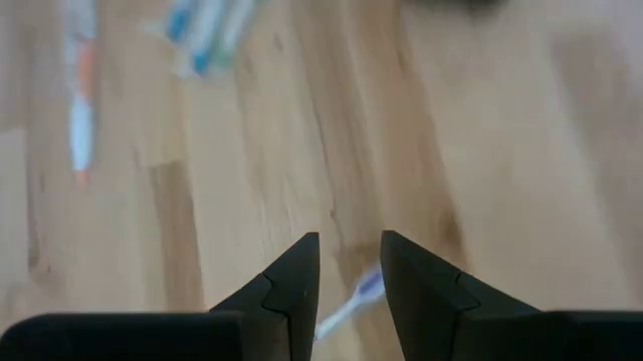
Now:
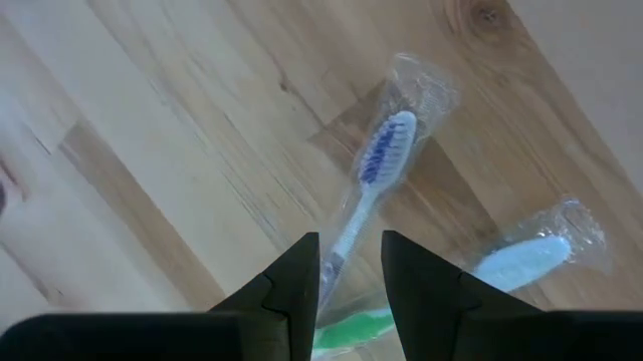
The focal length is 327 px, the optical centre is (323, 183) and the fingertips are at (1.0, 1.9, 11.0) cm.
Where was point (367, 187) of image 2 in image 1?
[358, 295]
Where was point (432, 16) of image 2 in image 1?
[427, 221]
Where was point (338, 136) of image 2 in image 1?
[349, 258]
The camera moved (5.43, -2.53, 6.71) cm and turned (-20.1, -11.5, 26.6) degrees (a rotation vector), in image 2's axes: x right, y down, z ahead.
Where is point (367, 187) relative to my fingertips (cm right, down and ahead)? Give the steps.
Same point in image 1: (358, 295)
Lens distortion: small
With the camera's turn undone = (358, 295) rotated by (20.1, 11.5, -26.6) degrees = (443, 140)
Shift in x = 443 − 367 = 76 px
Pixels from centre = 443 − 323 = 120 px
Depth = (focal length × move right − pixels from centre × move ahead) / shift = (327 × 5.43 − 120 × 6.71) / 76 = (1775.61 − 805.2) / 76 = 970.41 / 76 = 12.8 cm
Right of the camera = (x − centre x) × depth / focal length = (367 − 323) × 12.8 / 327 = 1.7 cm
Down from the camera = (y − centre y) × depth / focal length = (187 − 183) × 12.8 / 327 = 0.2 cm
From the fingertips = (right, down, depth) − fingertips = (1.7, 0.2, 12.8) − (1.0, 1.9, 11.0) = (0.7, -1.7, 1.8) cm
If I closed now, would that point be between the fingertips? no
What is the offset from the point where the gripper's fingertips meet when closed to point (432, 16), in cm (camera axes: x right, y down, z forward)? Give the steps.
Same point in image 1: (427, 221)
Lens distortion: small
With the camera's turn undone = (427, 221) rotated by (20.1, 11.5, -26.6) degrees = (490, 31)
Shift in x = 490 − 432 = 58 px
Pixels from centre = 490 − 323 = 167 px
Depth = (focal length × move right − pixels from centre × move ahead) / shift = (327 × 5.43 − 167 × 6.71) / 58 = (1775.61 − 1120.57) / 58 = 655.04 / 58 = 11.3 cm
Right of the camera = (x − centre x) × depth / focal length = (432 − 323) × 11.3 / 327 = 3.8 cm
Down from the camera = (y − centre y) × depth / focal length = (16 − 183) × 11.3 / 327 = -5.8 cm
From the fingertips = (right, down, depth) − fingertips = (3.8, -5.8, 11.3) − (1.0, 1.9, 11.0) = (2.8, -7.7, 0.3) cm
If I closed now, would that point be between the fingertips? no
